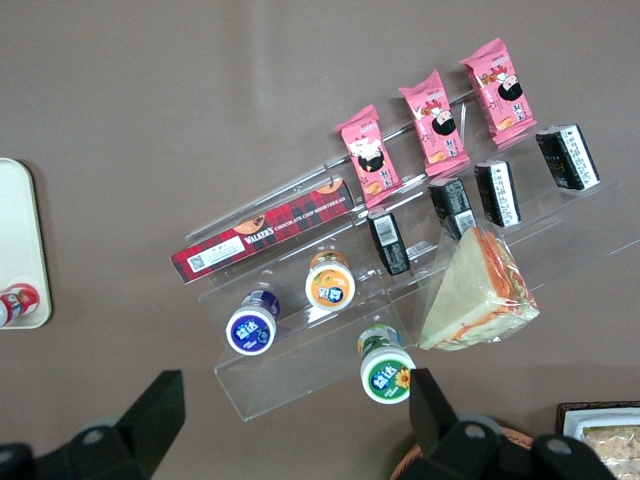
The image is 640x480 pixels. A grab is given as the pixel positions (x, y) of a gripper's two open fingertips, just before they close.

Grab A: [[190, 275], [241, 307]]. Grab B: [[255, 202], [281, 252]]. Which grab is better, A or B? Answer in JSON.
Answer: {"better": "B", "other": "finger_hits_object"}

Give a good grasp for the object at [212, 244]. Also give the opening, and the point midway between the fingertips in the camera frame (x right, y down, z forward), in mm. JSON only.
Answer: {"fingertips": [[254, 207], [275, 250]], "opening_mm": 62, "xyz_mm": [-77, -15, 504]}

